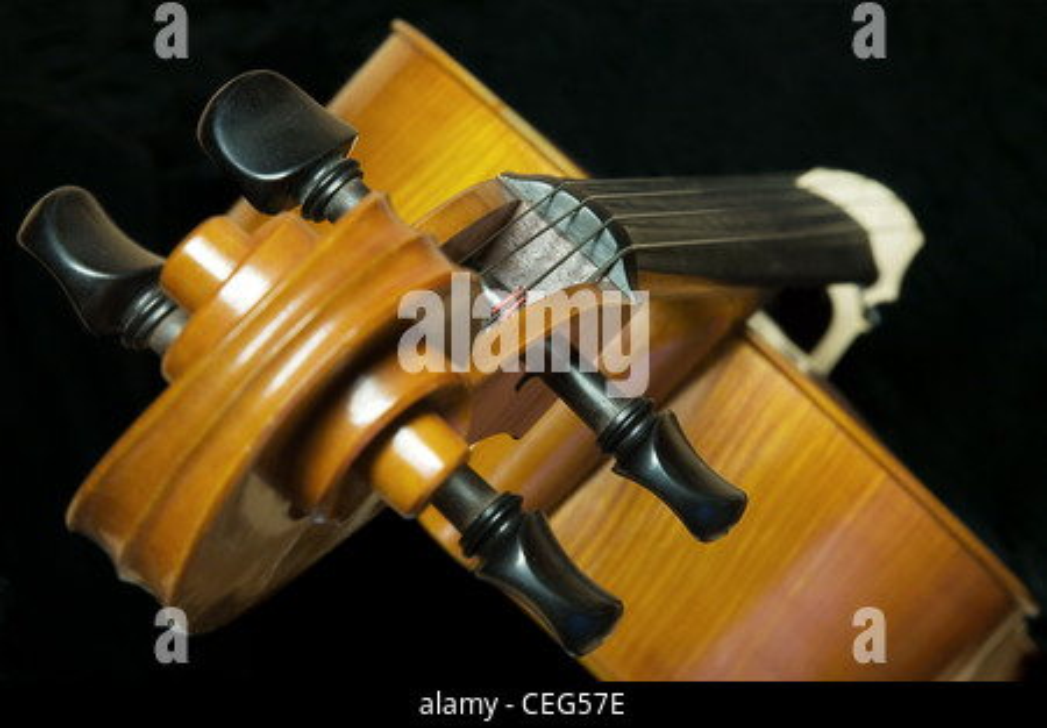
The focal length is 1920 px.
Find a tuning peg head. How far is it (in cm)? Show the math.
Position in the image: (526, 561)
Endpoints: (447, 480), (603, 640)
Size in the image = √((603 − 447)² + (640 − 480)²) = 223 px
Actual size ≈ 6.2 cm
Distance = focal length × actual size / size in the image = 1920 × 6.2 / 223 = 53.4 cm
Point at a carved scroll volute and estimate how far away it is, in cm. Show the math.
Position in the image: (278, 410)
Endpoints: (157, 596), (394, 215)
Size in the image = √((394 − 157)² + (596 − 215)²) = 449 px
Actual size ≈ 11.8 cm
Distance = focal length × actual size / size in the image = 1920 × 11.8 / 449 = 50.5 cm
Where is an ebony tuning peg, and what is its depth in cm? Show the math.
Position in the image: (650, 450)
Endpoints: (550, 350), (734, 524)
Size in the image = √((734 − 550)² + (524 − 350)²) = 253 px
Actual size ≈ 7.6 cm
Distance = focal length × actual size / size in the image = 1920 × 7.6 / 253 = 57.7 cm
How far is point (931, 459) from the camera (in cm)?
103.2
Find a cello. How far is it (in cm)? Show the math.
Position in the image: (552, 459)
Endpoints: (84, 208), (1027, 612)
Size in the image = √((1027 − 84)² + (612 − 208)²) = 1026 px
Actual size ≈ 42.5 cm
Distance = focal length × actual size / size in the image = 1920 × 42.5 / 1026 = 79.5 cm
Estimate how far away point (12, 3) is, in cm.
105.5
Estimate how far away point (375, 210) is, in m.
0.508
